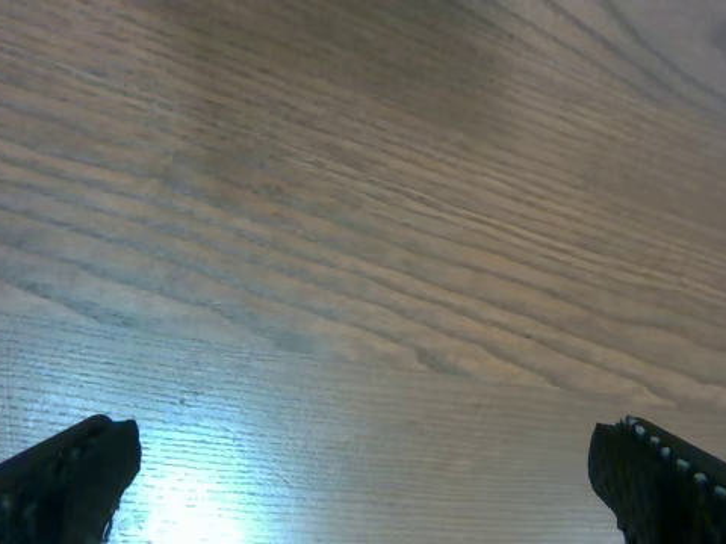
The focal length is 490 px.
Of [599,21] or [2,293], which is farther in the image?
[599,21]

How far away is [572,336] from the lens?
309mm

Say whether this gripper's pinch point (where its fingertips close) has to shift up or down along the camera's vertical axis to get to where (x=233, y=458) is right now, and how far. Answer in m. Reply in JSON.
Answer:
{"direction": "down", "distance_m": 0.063}

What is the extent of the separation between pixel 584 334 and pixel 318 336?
6.84 inches

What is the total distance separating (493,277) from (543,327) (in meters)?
0.05

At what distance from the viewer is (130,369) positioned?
0.767ft

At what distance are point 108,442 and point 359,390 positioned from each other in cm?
18.8

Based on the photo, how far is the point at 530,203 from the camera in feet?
0.94

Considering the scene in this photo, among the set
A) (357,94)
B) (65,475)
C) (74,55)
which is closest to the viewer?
(65,475)

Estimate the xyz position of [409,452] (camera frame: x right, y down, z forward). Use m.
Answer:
(0.027, 0.105, 0.285)

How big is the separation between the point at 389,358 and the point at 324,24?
175 millimetres

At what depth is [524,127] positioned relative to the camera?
279mm

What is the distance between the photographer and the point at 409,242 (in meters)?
0.27

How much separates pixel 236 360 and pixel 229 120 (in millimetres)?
117

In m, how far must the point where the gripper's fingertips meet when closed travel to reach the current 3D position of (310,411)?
0.18

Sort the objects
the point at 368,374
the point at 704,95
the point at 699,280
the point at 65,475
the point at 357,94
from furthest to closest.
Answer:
1. the point at 699,280
2. the point at 704,95
3. the point at 368,374
4. the point at 357,94
5. the point at 65,475

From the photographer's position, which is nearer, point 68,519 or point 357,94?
point 68,519

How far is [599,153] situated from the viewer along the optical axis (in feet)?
0.97

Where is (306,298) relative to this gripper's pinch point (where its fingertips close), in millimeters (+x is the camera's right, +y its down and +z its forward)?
(-29, -20, 159)

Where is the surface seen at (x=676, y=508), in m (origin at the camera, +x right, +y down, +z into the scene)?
(0.049, 0.037, 0.076)

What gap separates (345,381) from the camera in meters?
0.27

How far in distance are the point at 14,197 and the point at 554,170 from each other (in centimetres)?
27.5

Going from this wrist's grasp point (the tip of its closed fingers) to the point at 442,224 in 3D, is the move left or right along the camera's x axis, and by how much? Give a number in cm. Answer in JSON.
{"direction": "right", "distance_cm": 4.4}

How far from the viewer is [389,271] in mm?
266

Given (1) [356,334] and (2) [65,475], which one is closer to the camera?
(2) [65,475]

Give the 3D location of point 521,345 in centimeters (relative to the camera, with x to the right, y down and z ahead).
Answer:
(9.6, 4.5, 29.8)

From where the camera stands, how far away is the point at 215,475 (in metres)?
0.25
